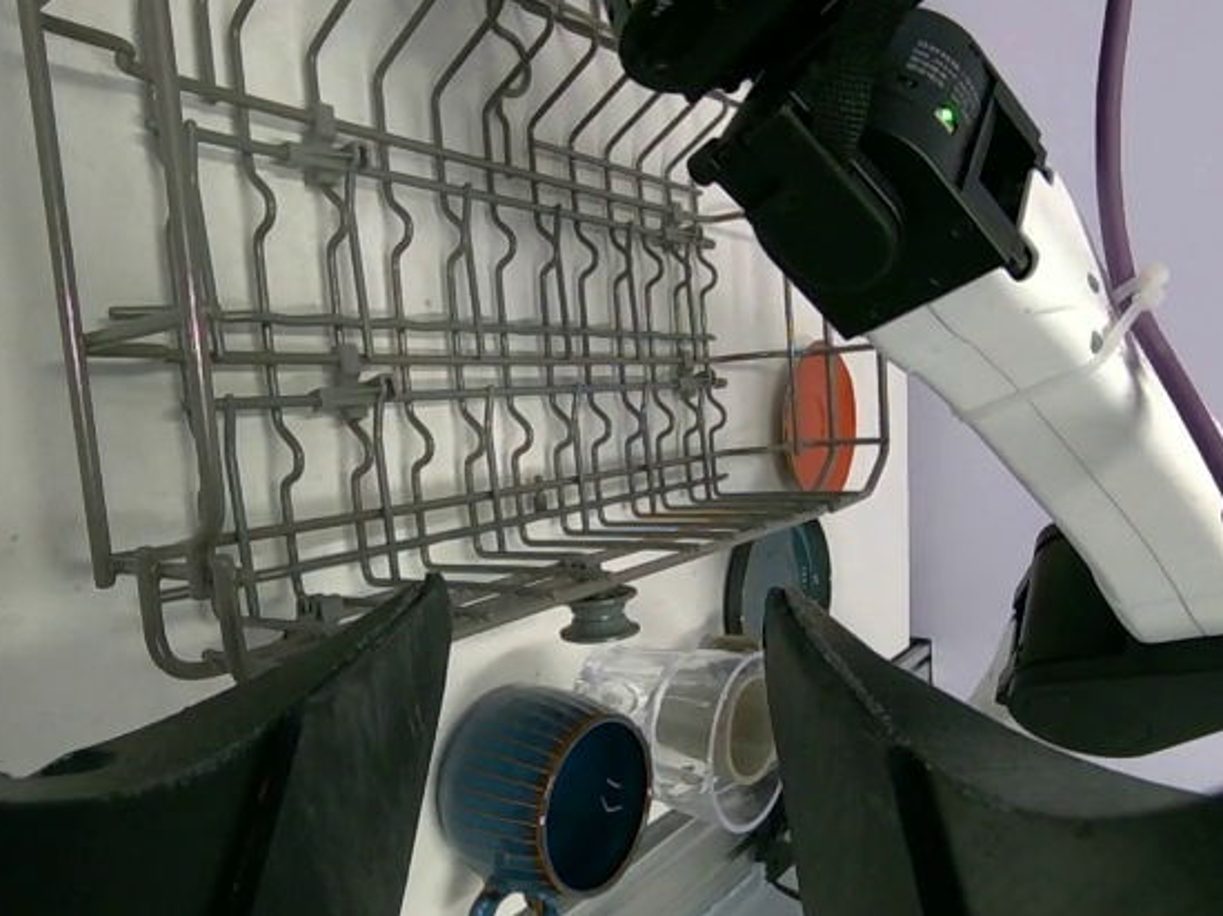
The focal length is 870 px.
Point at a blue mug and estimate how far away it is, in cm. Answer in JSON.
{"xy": [545, 770], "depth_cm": 33.3}
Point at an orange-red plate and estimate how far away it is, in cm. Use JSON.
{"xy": [837, 412], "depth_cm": 65.8}
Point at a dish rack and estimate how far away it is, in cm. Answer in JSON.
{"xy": [436, 323], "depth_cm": 35.0}
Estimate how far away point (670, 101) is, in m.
0.493
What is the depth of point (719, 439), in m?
0.545
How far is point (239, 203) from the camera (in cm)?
28.5
